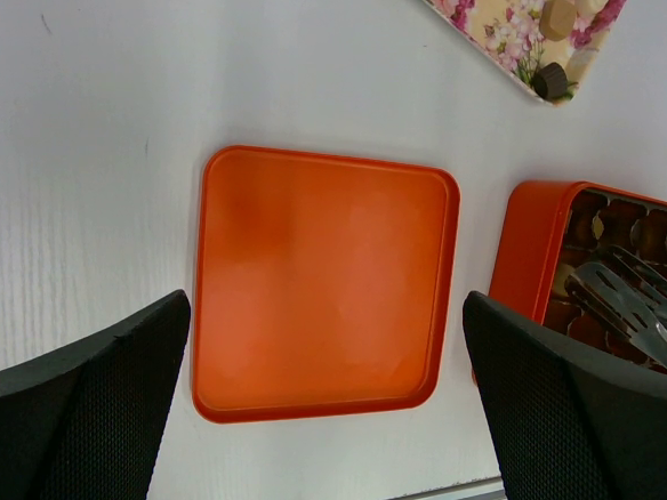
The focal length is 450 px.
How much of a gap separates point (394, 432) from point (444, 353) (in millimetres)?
75

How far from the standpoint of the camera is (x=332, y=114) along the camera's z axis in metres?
0.302

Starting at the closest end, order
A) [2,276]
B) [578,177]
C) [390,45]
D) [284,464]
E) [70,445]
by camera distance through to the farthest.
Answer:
1. [70,445]
2. [2,276]
3. [390,45]
4. [284,464]
5. [578,177]

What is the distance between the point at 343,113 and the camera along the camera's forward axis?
0.305 metres

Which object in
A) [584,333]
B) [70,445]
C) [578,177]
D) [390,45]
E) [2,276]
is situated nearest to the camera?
[70,445]

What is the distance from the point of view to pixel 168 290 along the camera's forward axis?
285mm

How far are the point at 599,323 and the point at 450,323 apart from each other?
4.62 inches

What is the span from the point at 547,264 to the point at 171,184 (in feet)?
0.853

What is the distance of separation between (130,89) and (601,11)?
359 millimetres

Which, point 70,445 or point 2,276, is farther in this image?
point 2,276

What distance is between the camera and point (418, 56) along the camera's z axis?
0.316 m

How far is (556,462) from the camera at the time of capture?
0.295 feet

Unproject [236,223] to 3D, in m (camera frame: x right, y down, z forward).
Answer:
(-0.063, -0.017, 0.292)

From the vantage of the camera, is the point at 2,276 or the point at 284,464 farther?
the point at 284,464

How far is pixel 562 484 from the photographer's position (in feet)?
0.287

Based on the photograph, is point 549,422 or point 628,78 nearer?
point 549,422

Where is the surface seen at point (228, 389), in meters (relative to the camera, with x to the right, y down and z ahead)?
(-0.072, 0.096, 0.308)

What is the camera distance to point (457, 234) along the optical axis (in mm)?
348

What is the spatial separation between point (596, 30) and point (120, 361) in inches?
16.18

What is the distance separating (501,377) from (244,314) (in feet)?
0.700

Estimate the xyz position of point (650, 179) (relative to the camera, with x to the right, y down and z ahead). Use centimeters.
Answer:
(29.3, -6.5, 40.8)

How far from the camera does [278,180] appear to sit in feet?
0.974

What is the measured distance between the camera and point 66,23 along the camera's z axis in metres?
0.245
